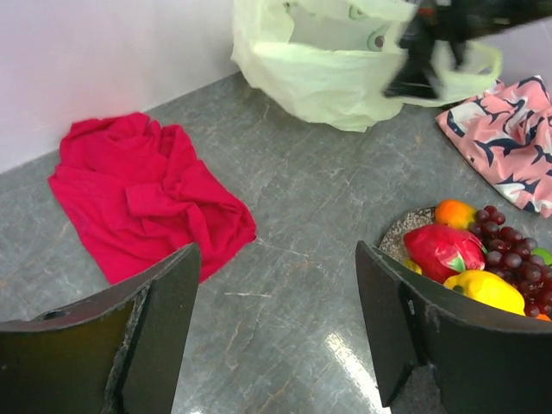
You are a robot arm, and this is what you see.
| the glossy yellow plastic fruit at [484, 286] forward separation from the fingertips along the gripper's pointing direction | 10.6 cm |
| hand lateral shift for the glossy yellow plastic fruit at [484, 286] | 25.0 cm right |
| the pale translucent plastic bag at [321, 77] left/right from fingers | 5.8 cm right |
